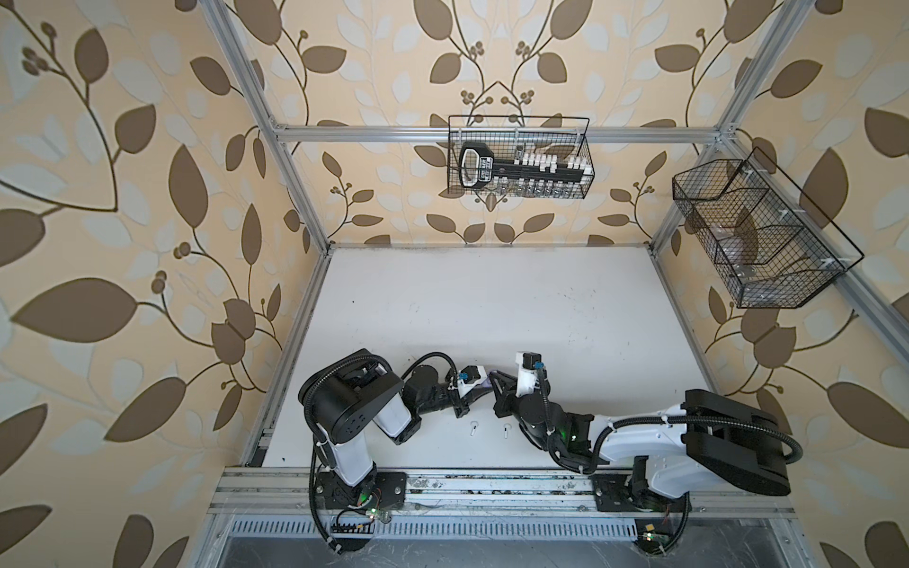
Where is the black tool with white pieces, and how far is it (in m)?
(479, 166), 0.847 m
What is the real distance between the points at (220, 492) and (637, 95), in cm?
134.4
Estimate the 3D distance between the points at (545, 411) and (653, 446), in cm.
17.0
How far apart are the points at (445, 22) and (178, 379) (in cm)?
90.5
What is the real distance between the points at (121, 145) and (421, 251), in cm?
77.8
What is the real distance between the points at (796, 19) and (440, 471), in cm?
122.3
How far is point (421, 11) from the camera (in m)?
0.745
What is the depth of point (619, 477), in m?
0.765
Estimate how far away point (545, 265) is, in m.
1.193
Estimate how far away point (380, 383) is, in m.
0.525
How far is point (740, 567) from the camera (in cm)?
67.3
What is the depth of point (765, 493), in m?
0.449
